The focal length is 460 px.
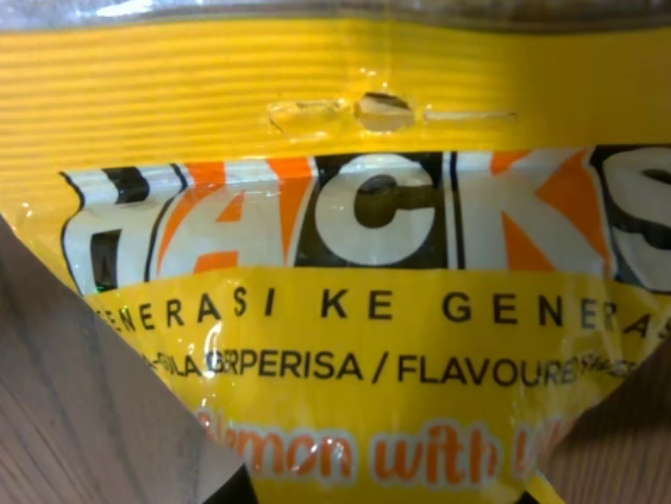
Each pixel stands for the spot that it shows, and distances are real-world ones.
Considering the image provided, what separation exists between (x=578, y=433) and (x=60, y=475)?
167mm

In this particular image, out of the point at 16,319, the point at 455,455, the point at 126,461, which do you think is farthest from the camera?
the point at 126,461

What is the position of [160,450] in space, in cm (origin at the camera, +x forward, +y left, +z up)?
(14.7, 5.5, -6.3)

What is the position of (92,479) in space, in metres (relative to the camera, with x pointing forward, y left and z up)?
(0.157, 0.081, -0.076)

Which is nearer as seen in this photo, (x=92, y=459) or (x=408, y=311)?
(x=408, y=311)

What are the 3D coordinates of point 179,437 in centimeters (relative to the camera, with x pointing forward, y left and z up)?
(14.3, 4.8, -5.7)

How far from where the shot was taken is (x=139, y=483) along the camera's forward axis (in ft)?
0.52

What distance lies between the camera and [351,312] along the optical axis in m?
0.06

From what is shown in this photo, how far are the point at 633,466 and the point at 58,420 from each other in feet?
0.59

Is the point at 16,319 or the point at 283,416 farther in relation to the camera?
the point at 16,319

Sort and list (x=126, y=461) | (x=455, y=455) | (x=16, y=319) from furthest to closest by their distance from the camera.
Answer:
(x=126, y=461)
(x=16, y=319)
(x=455, y=455)

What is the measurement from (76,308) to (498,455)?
10.9 cm

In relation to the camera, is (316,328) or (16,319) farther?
(16,319)

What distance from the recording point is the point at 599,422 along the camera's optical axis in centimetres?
12.8

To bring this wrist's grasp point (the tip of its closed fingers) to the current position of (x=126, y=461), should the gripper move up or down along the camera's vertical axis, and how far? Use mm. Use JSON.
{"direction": "down", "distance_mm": 34}

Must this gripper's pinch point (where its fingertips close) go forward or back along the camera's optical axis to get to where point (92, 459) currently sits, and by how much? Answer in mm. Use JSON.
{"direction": "forward", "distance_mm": 57}

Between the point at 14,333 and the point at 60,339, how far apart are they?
0.01 metres

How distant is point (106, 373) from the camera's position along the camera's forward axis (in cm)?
13.1

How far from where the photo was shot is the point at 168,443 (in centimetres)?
14.5

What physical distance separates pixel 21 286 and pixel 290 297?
9.2 centimetres

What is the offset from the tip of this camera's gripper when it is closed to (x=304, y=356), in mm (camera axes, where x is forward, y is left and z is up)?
(-37, 10, 21)

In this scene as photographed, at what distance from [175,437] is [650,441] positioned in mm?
146

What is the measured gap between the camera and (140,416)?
0.14 meters

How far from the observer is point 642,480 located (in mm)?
141

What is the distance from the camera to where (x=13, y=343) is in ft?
0.42

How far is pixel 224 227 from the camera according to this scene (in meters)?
0.07

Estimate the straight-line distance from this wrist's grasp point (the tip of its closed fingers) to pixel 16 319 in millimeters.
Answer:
95
